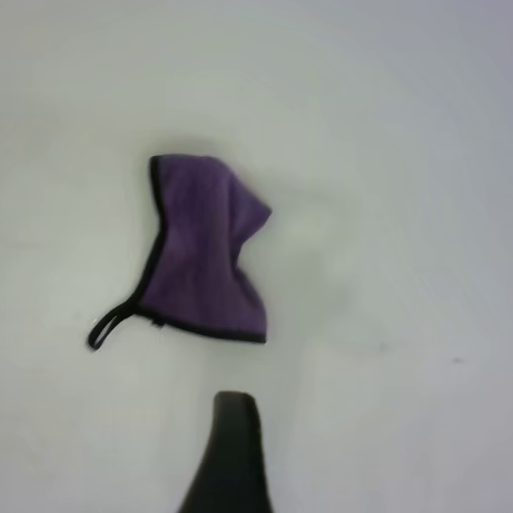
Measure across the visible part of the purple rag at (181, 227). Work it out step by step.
Actual size ≈ 13.0 cm
Endpoints: (177, 327), (184, 155)
Apparent size = √((184 − 177)² + (327 − 155)²) = 172 px
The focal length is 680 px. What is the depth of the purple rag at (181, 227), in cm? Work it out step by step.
Depth = focal length × actual size ÷ apparent size = 680 × 13.0 ÷ 172 = 51.4 cm
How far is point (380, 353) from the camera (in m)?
0.522
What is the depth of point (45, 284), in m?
0.509
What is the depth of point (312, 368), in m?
0.521
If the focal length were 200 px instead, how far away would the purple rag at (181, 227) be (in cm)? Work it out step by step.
Depth = focal length × actual size ÷ apparent size = 200 × 13.0 ÷ 172 = 15.1 cm
